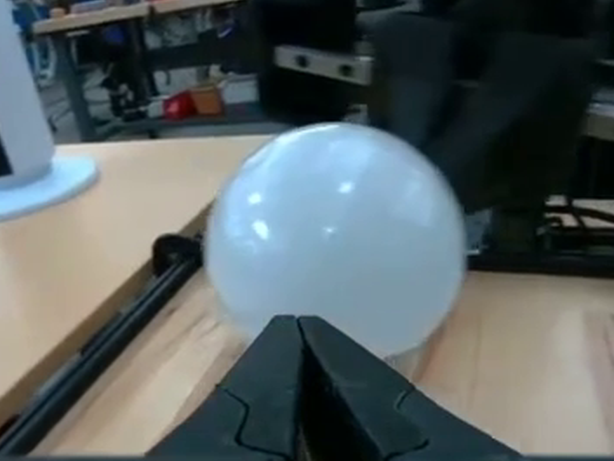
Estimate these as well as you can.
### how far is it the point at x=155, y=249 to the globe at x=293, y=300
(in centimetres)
60.5 cm

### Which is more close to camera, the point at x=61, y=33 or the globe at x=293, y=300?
the globe at x=293, y=300

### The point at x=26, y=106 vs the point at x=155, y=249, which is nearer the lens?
the point at x=155, y=249

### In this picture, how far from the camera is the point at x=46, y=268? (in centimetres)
74.3 cm

